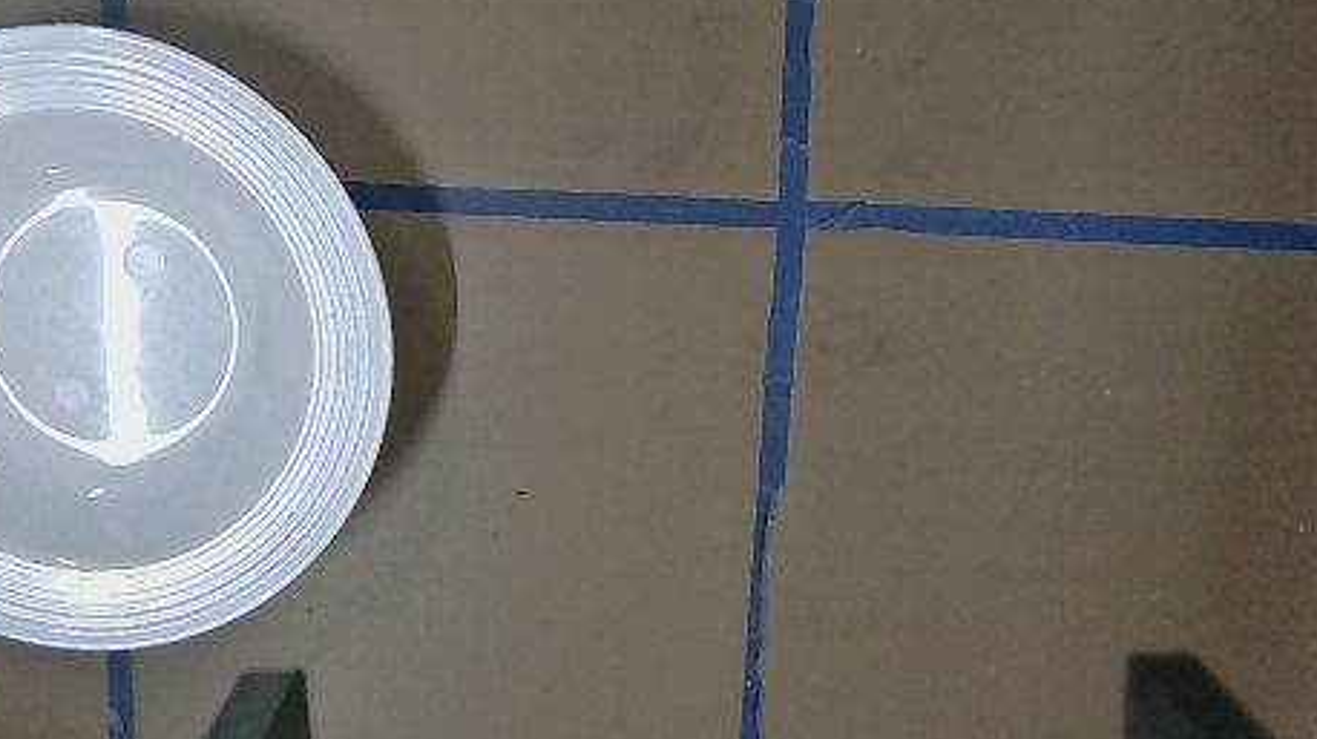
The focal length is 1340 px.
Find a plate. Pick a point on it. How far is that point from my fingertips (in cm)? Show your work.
Where the fingertips would meet: pixel (708, 691), depth ≈ 16.0 cm
Plate: pixel (76, 326), depth ≈ 49.1 cm
Forward = object depth - fingertip depth = 49.1 - 16.0 = 33.1 cm
Right of the fingertips ≈ -20.8 cm
Down from the fingertips ≈ -1.5 cm
Total distance = √(forward² + right² + down²) = √(33.1² + (-20.8)² + (-1.5)²) = 39.1 cm
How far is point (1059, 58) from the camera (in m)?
0.468
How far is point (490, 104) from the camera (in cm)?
47.9
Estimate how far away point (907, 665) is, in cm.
50.5
